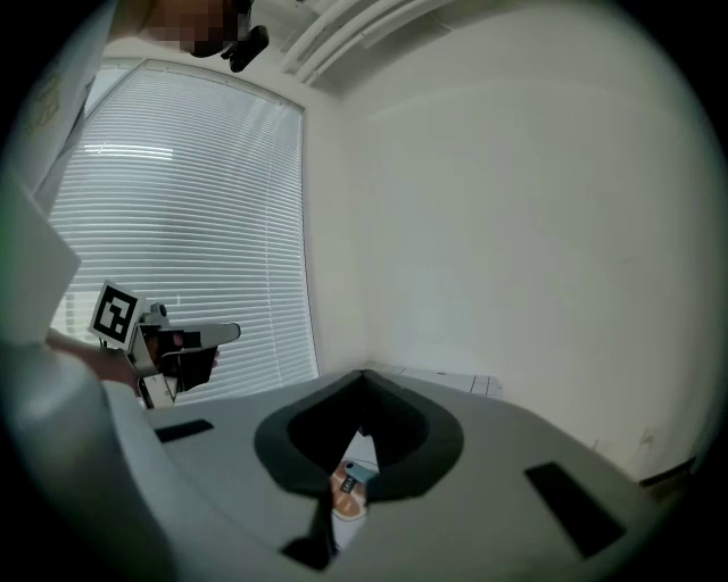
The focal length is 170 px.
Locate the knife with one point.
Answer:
[358,470]

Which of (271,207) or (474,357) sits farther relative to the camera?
(271,207)

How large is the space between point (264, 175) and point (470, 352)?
1.104 metres

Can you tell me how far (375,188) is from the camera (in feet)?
2.622

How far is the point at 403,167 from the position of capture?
0.691 m

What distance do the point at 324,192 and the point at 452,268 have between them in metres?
0.727

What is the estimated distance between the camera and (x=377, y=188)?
0.794 meters

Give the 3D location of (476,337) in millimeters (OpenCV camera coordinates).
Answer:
(392, 171, 533)

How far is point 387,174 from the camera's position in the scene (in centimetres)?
75.0

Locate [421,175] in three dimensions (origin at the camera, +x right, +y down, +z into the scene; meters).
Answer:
(0.242, -0.483, 0.637)

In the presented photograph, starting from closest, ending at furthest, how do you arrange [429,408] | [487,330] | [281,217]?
[429,408], [487,330], [281,217]

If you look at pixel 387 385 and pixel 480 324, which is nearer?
pixel 387 385

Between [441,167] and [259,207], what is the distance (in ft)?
2.474

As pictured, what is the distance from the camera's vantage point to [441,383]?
0.537 metres

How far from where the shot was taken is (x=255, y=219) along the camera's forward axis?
581 mm

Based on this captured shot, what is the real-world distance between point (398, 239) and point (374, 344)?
1.711 ft

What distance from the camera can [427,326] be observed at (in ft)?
2.157

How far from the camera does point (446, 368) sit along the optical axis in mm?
601
